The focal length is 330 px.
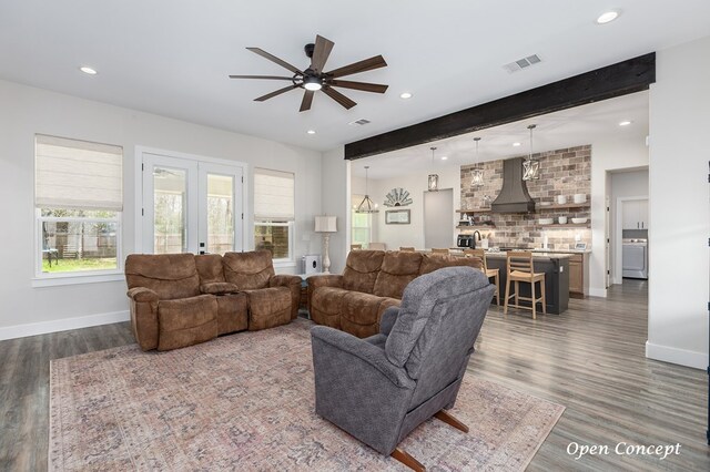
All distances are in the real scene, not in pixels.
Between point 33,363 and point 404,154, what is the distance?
21.3ft

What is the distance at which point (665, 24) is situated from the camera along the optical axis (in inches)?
106

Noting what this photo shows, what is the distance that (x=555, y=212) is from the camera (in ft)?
22.8

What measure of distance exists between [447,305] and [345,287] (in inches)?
120

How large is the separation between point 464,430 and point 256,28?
331 centimetres

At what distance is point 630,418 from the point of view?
218cm

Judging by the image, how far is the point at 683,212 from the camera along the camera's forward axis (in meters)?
3.00

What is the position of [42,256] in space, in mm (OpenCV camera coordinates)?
(-3836, 252, 4070)

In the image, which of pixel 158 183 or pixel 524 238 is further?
pixel 524 238

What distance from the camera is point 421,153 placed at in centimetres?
708

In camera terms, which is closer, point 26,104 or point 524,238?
point 26,104

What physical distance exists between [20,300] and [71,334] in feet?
2.20

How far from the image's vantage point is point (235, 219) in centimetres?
564

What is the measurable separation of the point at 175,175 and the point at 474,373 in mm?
4853

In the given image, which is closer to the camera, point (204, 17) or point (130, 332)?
point (204, 17)

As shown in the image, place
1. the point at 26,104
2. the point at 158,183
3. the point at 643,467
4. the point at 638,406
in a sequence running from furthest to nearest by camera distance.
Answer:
1. the point at 158,183
2. the point at 26,104
3. the point at 638,406
4. the point at 643,467

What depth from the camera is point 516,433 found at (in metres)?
2.02

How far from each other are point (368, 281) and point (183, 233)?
300cm

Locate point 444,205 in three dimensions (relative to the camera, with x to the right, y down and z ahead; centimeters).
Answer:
(237, -81, 879)

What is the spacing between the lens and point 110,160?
14.7ft

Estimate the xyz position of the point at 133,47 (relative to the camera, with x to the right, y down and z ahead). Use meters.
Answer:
(-2.00, -1.71, 3.00)

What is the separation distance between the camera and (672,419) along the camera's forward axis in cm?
216

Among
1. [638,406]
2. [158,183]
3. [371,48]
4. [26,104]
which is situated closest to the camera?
[638,406]
